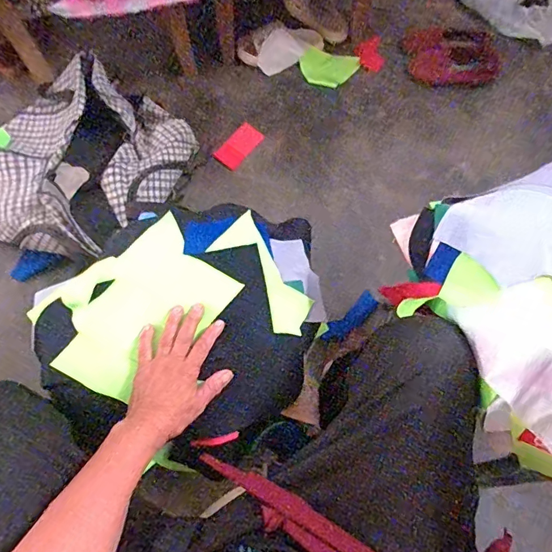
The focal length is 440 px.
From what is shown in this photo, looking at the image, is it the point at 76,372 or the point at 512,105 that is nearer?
the point at 76,372

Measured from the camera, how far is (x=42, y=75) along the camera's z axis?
1.009 m

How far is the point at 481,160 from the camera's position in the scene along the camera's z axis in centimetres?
100.3

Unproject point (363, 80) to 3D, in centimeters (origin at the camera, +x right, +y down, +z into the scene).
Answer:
(22.0, -49.0, 111.5)

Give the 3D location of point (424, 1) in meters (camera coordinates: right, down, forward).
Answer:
(0.376, -0.695, 1.125)

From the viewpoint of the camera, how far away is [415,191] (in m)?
0.997

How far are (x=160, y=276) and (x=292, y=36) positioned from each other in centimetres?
80.8

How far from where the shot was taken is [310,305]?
613 mm

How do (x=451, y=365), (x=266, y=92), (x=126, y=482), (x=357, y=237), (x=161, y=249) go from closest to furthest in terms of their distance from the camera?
1. (x=126, y=482)
2. (x=451, y=365)
3. (x=161, y=249)
4. (x=357, y=237)
5. (x=266, y=92)

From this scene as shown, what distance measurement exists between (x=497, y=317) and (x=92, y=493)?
426 mm

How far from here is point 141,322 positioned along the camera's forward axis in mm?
576

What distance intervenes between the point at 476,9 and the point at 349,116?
505 mm

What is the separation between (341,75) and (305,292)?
0.733 metres

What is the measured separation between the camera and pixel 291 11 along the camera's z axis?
1.075m

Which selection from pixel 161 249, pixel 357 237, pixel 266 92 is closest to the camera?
pixel 161 249

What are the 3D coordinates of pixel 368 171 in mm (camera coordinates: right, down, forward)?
(216, -243, 1035)

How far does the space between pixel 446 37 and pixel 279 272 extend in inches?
36.37

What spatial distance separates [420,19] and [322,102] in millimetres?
347

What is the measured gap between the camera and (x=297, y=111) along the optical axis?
107.9 centimetres

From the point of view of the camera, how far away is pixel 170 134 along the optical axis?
0.972m

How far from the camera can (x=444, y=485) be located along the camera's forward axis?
460 mm

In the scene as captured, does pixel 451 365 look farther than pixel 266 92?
No

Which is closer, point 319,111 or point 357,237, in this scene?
point 357,237
